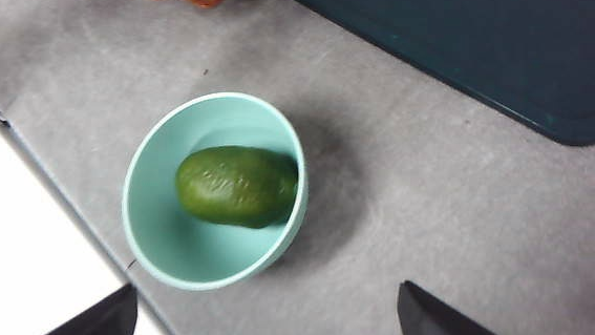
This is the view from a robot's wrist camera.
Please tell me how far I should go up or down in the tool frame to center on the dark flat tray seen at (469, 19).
Target offset 61 mm up.
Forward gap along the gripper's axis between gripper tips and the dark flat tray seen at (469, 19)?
218 mm ahead.
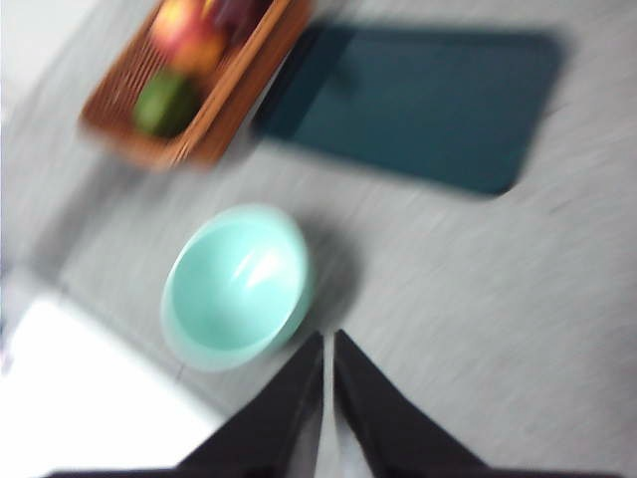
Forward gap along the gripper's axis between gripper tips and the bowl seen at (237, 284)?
248 mm ahead.
